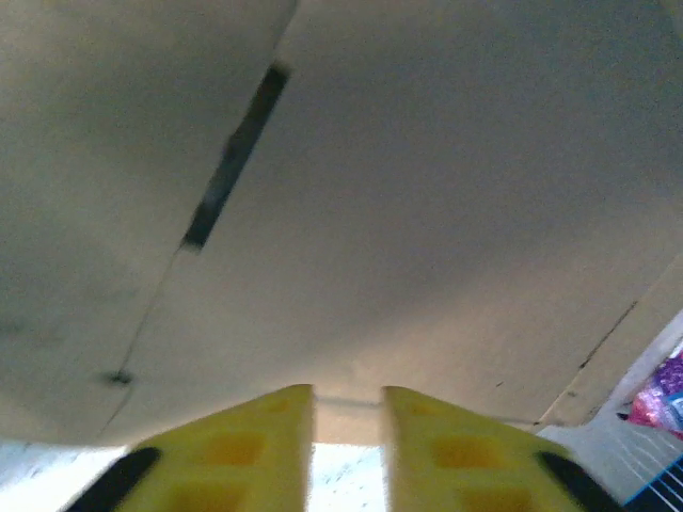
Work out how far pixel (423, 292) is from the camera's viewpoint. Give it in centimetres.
18.9 cm
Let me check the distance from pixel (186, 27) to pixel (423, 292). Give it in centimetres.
13.6 cm
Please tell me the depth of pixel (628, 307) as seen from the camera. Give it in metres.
0.272 m
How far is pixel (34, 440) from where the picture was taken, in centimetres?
15.0 cm
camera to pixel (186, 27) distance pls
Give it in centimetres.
10.7 cm
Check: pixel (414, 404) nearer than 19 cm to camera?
Yes
